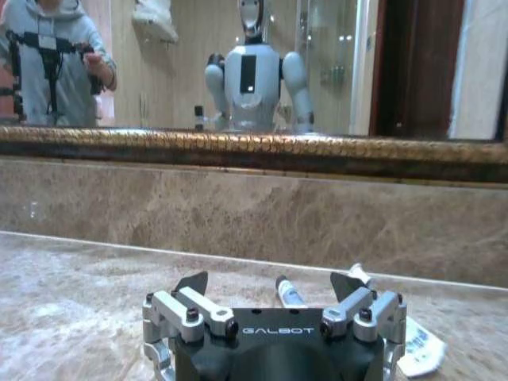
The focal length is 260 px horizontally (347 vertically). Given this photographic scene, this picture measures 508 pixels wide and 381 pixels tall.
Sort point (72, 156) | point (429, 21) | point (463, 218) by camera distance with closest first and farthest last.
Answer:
1. point (463, 218)
2. point (72, 156)
3. point (429, 21)

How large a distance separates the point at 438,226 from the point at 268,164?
0.30 m

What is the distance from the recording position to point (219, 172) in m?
0.47

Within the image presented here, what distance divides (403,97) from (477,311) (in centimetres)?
121.4

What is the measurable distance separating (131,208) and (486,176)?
62.2cm

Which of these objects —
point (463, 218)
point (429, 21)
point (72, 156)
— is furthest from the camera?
point (429, 21)

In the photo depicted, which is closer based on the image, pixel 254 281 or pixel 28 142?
pixel 254 281

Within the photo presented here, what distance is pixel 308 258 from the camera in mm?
469

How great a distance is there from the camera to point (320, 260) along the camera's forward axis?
0.47m

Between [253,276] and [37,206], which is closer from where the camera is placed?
[253,276]

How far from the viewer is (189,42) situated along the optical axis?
2.79 m

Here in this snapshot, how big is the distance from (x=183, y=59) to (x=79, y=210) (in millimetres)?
2577

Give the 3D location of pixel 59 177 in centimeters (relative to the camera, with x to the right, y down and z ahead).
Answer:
(-40.7, -3.0, 53.2)

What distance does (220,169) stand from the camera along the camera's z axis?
47.6cm

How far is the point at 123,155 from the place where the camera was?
0.50m

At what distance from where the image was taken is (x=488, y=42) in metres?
0.62

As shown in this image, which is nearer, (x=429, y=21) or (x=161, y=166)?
(x=161, y=166)

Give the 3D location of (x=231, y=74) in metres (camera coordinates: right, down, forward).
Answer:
(-0.121, -0.458, 1.288)

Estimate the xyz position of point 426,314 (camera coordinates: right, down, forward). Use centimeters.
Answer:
(23.9, 12.4, 36.0)

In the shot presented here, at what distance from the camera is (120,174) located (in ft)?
1.67

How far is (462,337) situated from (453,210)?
0.17 metres

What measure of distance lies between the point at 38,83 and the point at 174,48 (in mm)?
1671

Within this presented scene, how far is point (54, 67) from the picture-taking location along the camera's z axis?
1.35m
